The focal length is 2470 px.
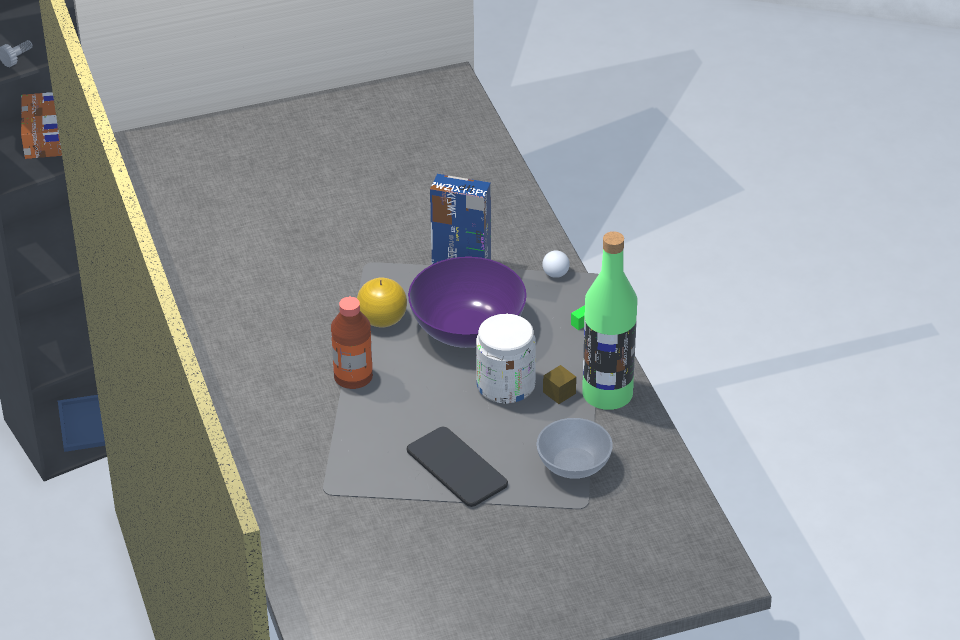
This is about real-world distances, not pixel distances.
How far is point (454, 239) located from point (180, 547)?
0.634m

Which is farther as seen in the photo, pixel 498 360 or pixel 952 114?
pixel 952 114

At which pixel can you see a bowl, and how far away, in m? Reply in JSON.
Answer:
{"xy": [574, 447], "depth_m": 3.622}

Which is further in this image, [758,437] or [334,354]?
[758,437]

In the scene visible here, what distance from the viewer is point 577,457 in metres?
3.607

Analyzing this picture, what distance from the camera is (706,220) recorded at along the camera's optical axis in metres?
5.462

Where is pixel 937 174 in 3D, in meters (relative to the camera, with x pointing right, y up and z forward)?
(1.032, 0.328, 5.579)

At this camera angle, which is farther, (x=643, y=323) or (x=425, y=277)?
(x=643, y=323)

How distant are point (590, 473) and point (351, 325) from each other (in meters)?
0.421

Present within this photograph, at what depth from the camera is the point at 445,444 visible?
362.3cm

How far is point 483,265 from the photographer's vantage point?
3850 mm

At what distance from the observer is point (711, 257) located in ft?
17.609

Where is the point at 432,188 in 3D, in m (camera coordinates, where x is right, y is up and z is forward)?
(-0.073, 0.202, 3.792)

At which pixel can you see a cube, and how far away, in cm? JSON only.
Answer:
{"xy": [559, 384], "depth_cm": 367.9}

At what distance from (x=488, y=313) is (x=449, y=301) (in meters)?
0.065

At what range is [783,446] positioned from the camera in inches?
194.10

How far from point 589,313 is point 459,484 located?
0.311m

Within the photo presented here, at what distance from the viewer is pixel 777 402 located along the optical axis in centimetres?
502.5

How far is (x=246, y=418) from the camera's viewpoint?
3.681 meters
